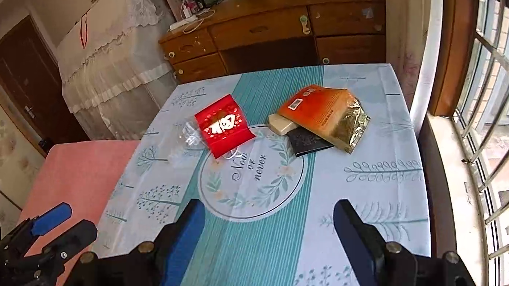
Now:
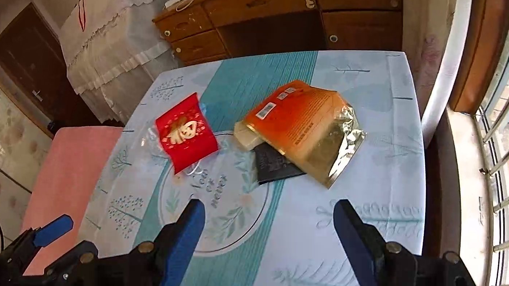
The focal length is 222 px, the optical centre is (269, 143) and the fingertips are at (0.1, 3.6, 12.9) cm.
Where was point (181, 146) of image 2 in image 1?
[220, 136]
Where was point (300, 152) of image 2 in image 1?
[326, 130]
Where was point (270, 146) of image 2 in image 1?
[302, 129]
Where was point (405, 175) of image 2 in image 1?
[402, 142]
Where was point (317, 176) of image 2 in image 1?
[341, 146]
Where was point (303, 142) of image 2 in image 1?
[327, 124]
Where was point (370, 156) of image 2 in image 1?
[375, 133]
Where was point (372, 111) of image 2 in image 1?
[371, 103]
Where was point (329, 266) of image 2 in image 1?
[362, 208]
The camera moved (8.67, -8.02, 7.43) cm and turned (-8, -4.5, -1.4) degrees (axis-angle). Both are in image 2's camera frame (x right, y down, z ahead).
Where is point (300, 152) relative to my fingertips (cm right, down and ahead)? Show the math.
In image 1: (326, 130)
Lens distortion: small
With the camera's turn undone = (326, 130) rotated by (8, 4.5, 1.4) degrees = (347, 99)
Shift in y = 99 - 152 = -53 px
Pixels from centre = 99 - 143 = -44 px
Depth = (focal length · move down - pixels from centre · move ahead) / shift = (222 · (-8.02) - (-44) · 7.43) / (-53) = (-1780.44 - (-326.92)) / (-53) = -1453.52 / (-53) = 27.4 cm
Right of the camera = (x - centre x) · depth / focal length = (300 - 269) · 27.4 / 222 = 3.8 cm
Down from the camera = (y - centre y) · depth / focal length = (152 - 143) · 27.4 / 222 = 1.1 cm
From the fingertips = (right, down, depth) - fingertips = (3.8, 1.1, 27.4) - (0.1, 3.6, 12.9) = (3.7, -2.5, 14.5) cm
Between the fingers? no
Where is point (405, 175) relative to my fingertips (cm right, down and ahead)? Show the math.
In image 1: (402, 142)
Lens distortion: too large to triangulate
Estimated depth ≈ 23.3 cm
Right of the camera ≈ 16.6 cm
Down from the camera ≈ 3.9 cm
From the fingertips = (right, down, depth) - fingertips = (16.6, 3.9, 23.3) - (0.1, 3.6, 12.9) = (16.5, 0.3, 10.4) cm
Between the fingers? no
